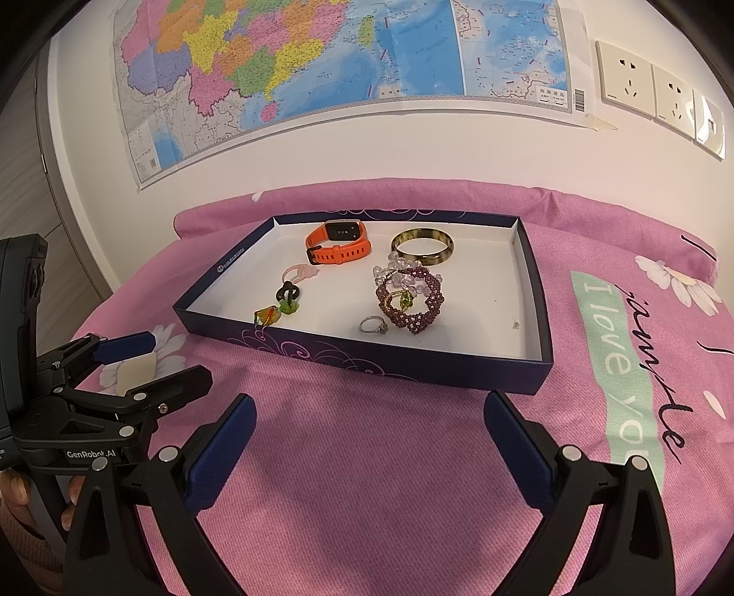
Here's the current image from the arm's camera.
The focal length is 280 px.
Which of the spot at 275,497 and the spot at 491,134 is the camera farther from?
spot at 491,134
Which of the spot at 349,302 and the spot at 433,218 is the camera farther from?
spot at 433,218
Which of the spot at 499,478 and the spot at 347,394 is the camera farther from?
spot at 347,394
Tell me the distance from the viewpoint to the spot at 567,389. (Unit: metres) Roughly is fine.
0.14
